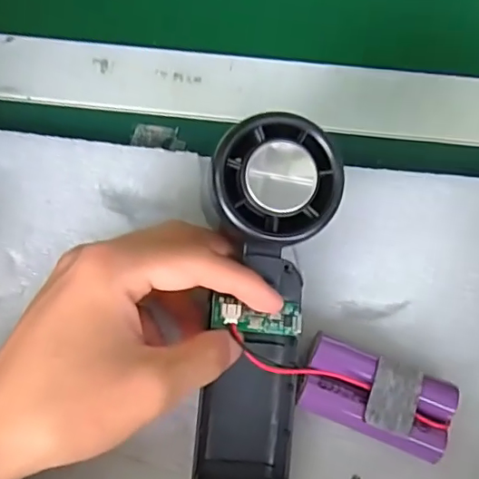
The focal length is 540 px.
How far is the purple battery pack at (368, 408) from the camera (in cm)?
24.7
